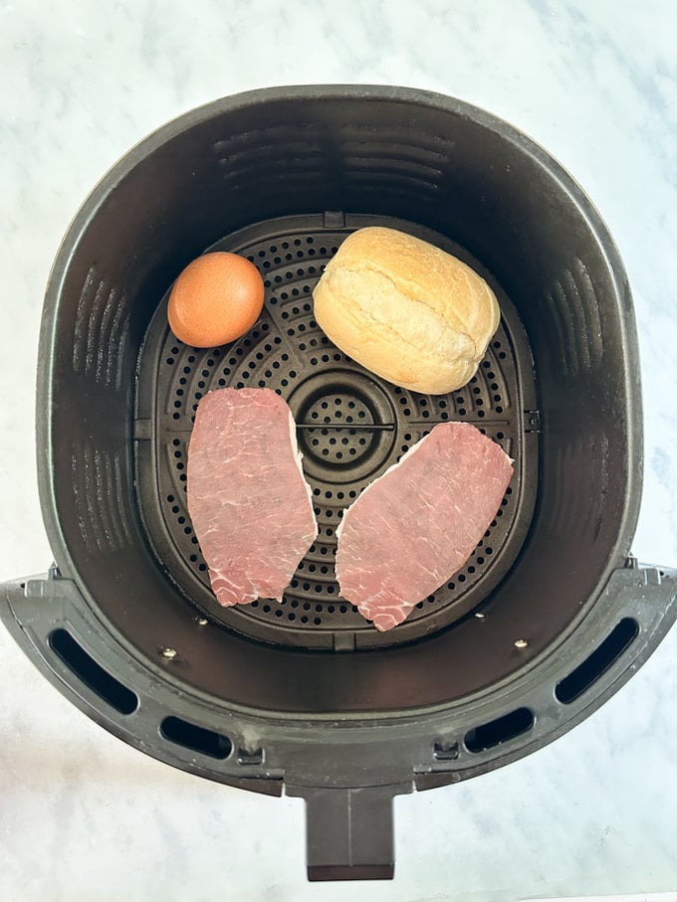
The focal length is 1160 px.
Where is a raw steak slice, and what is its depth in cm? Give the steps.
Position in the image: (248, 493)
Edge pixels: (238, 390), (258, 597)
Size in the image = sqrt((258 - 238)^2 + (597 - 390)^2) = 208 px
Physical size ≈ 10.7 cm
Depth = focal length * physical size / size in the image = 1160 * 10.7 / 208 = 59.7 cm
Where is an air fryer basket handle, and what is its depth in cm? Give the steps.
Position in the image: (349, 831)
Edge pixels: (334, 787), (365, 879)
Size in the image = sqrt((365 - 334)^2 + (879 - 787)^2) = 97 px
Physical size ≈ 4.1 cm
Depth = focal length * physical size / size in the image = 1160 * 4.1 / 97 = 49.0 cm
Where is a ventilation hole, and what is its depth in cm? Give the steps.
Position in the image: (93, 672)
Edge pixels: (51, 634), (133, 711)
Size in the image = sqrt((133 - 51)^2 + (711 - 634)^2) = 112 px
Physical size ≈ 4.9 cm
Depth = focal length * physical size / size in the image = 1160 * 4.9 / 112 = 50.8 cm
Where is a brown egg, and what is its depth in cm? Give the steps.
Position in the image: (215, 299)
Edge pixels: (177, 337), (252, 264)
Size in the image = sqrt((252 - 177)^2 + (337 - 264)^2) = 105 px
Physical size ≈ 5.3 cm
Depth = focal length * physical size / size in the image = 1160 * 5.3 / 105 = 58.6 cm
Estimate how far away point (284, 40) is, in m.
0.672
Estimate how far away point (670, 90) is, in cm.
67.0
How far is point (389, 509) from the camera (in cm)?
59.3
